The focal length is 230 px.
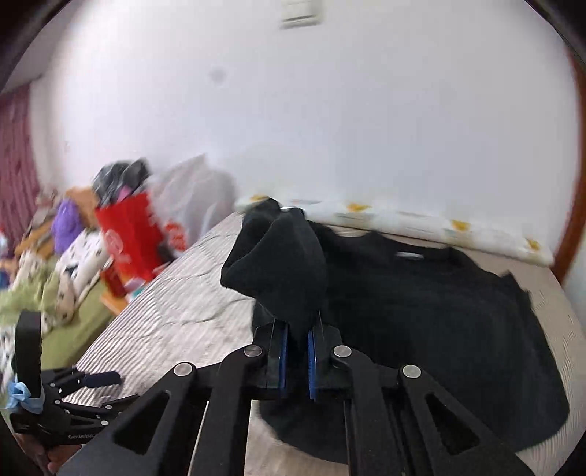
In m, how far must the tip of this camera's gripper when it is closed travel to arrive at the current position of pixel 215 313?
0.21

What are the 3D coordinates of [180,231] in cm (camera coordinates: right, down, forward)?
(-31.5, -4.7, 55.7)

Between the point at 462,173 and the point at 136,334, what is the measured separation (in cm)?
66.5

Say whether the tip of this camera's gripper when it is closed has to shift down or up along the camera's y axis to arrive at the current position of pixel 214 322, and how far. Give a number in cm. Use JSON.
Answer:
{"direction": "down", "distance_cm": 6.4}

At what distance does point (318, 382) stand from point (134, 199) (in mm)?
664

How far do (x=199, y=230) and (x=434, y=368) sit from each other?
0.59 metres

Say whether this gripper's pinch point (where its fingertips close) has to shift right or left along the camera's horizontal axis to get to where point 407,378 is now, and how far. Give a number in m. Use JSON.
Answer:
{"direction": "right", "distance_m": 0.037}

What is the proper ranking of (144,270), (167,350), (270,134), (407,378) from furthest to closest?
(144,270) → (270,134) → (167,350) → (407,378)

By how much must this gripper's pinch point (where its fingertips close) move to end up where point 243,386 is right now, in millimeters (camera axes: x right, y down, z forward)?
(-18, 7, -68)

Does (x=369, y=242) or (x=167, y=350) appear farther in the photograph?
(x=369, y=242)

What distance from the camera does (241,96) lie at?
450 mm

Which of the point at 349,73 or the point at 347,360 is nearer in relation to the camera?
the point at 347,360

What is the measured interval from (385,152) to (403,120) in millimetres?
82

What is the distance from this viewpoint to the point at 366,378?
0.06 metres

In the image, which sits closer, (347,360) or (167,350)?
(347,360)

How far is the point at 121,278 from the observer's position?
55.8 cm

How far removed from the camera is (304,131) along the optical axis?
455 millimetres

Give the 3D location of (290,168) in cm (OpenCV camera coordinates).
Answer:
(-1.5, -18.9, 51.1)

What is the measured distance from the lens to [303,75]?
15.13 inches

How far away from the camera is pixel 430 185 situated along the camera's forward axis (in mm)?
412

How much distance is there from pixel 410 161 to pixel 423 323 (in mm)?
331

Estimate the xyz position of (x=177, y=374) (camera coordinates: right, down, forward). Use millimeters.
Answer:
(-41, 43, 61)

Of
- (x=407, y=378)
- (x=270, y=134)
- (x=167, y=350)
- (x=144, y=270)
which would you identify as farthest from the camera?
(x=144, y=270)

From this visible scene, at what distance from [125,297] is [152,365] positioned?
18.65 inches

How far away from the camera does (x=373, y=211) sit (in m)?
0.46

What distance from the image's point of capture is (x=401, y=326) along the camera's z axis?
0.794 feet

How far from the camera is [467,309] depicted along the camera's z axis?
0.24 meters
